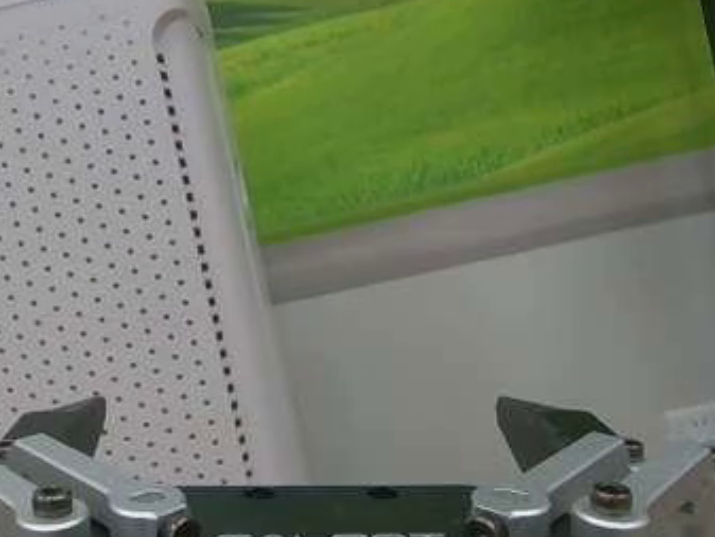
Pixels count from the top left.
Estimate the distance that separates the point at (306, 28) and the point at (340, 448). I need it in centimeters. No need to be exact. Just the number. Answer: 59
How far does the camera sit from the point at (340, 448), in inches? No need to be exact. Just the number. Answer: 47
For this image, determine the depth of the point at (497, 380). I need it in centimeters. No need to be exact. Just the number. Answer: 119
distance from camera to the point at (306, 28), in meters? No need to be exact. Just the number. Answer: 1.14
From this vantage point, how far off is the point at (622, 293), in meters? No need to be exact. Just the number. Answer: 1.19
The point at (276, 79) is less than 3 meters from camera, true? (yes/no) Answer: Yes.
